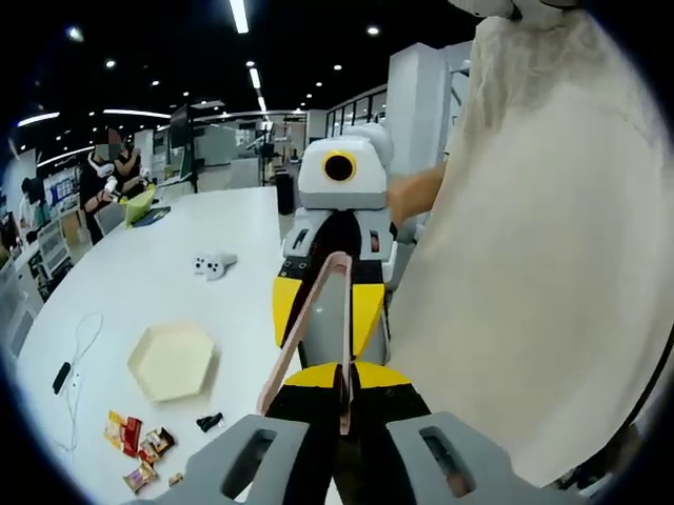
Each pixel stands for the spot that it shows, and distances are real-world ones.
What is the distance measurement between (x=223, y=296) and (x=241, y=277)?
0.305 feet

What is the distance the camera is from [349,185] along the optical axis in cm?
18.1

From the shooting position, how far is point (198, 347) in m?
0.362

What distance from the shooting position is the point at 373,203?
0.192 m

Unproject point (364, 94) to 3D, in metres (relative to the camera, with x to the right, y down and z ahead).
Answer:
(0.497, -3.630, 3.946)

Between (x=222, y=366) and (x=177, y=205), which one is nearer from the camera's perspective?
(x=222, y=366)

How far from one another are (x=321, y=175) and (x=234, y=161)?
197.67 inches

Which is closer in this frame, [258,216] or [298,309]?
[298,309]

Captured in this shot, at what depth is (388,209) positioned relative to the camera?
199 millimetres

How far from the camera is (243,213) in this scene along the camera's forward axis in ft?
3.572

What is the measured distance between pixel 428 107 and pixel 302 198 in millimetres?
2369

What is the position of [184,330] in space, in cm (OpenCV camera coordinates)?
(-34.6, 15.9, 38.3)

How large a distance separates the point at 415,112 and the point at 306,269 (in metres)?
2.395

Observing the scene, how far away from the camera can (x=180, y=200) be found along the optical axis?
1.317 metres

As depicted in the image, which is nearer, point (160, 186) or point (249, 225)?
point (249, 225)

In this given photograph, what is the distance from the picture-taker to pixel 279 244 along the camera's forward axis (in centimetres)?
79.4

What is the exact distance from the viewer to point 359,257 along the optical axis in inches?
6.48

